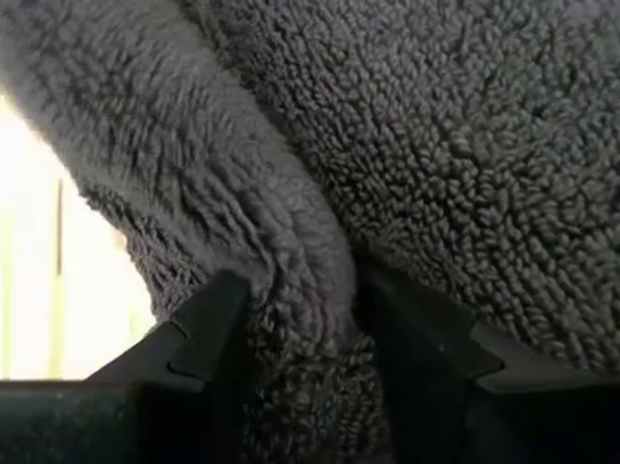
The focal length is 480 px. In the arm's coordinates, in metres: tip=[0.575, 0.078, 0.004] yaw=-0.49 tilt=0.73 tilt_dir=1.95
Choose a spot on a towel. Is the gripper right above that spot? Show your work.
Towel: at (304, 278)
Going straight down, the gripper lands at: (313, 280)
Error right in the image ≈ 0.007 m
Error up in the image ≈ 0.002 m
Image right, in the arm's axes = (cos(yaw), sin(yaw)) = (cos(-0.49), sin(-0.49)) = (0.882, -0.471)
Image up, in the arm's axes = (-sin(yaw), cos(yaw)) = (0.471, 0.882)
Move = error right · image right + error up · image up = 0.007 · (0.882, -0.471) + 0.002 · (0.471, 0.882) = (0.007, -0.002) m
Goal = tip + move = (0.575, 0.078) + (0.007, -0.002) = (0.582, 0.076) m
Distance to move = √(0.007² + (-0.002)²) = 0.007 m
Lined up (within 0.02 m)? 0.007 < 0.02, so yes
